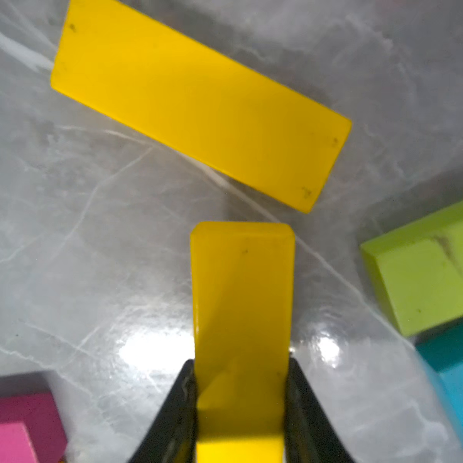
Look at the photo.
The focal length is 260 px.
Robot, is the yellow block at (129, 66) under 20 centimetres from your finger tips? (Y/N)
=> Y
How much must you move, and which ways, to put your fingers on the pink block at (11, 430) in centimeters? Round it.
=> Left: 9 centimetres, down: 3 centimetres, back: 0 centimetres
